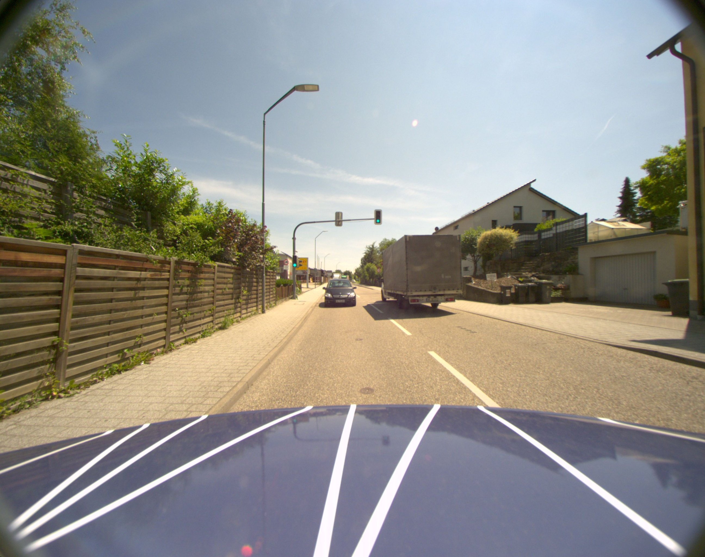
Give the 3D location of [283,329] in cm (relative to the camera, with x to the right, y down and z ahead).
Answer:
(-222, 151, 780)

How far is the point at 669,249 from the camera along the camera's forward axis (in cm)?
909

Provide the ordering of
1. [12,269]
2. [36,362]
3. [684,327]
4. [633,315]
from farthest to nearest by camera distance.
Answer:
[633,315] > [684,327] > [36,362] > [12,269]

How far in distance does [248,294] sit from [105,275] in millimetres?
5754

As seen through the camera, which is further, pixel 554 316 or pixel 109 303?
pixel 554 316

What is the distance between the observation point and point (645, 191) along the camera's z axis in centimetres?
1708

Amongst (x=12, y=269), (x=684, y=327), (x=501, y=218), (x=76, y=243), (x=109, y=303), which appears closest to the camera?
(x=12, y=269)

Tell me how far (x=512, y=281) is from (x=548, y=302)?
2.84m

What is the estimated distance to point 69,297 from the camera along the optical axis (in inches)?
120

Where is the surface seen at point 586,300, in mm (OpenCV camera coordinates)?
(11335, 931, 12066)

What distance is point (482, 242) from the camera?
53.5 ft

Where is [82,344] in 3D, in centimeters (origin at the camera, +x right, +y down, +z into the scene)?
(-356, 83, 325)

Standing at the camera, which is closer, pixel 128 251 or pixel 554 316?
pixel 128 251

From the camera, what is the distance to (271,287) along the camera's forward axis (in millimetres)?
12359

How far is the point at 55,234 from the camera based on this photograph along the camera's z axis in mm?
4061

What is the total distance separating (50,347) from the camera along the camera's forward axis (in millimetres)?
2892

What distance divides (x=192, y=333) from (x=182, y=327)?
0.55 meters

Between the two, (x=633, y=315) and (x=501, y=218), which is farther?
(x=501, y=218)

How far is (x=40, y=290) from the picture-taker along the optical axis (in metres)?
2.75

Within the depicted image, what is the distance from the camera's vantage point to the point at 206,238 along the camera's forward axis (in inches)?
301

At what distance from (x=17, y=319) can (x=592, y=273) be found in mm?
17764

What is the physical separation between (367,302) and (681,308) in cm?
1336

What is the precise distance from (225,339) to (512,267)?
18677 mm
